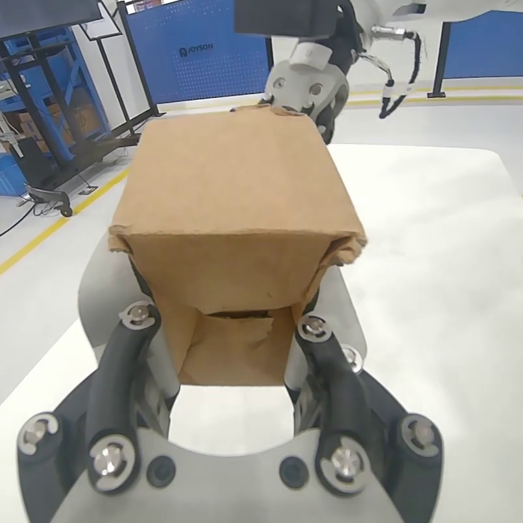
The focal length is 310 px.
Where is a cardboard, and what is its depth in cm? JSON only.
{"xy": [234, 213], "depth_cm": 8.0}
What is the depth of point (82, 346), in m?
0.392
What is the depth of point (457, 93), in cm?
252.3
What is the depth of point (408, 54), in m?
2.447
